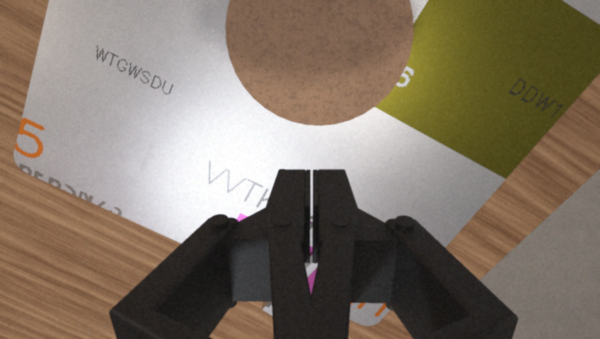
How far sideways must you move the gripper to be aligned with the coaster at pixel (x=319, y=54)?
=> Right: 0.003 m.
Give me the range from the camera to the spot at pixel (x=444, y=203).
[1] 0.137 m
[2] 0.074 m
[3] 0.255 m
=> 3
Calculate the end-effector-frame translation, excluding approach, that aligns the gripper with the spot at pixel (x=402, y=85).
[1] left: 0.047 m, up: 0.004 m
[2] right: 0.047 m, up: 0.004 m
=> 2
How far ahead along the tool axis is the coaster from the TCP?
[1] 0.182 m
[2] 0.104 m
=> 2
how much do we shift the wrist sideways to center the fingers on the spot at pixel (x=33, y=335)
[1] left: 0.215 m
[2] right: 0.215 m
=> 1
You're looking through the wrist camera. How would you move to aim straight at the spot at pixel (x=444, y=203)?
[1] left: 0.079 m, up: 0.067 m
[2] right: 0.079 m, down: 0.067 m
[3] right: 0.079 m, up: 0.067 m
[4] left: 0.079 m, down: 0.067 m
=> 2
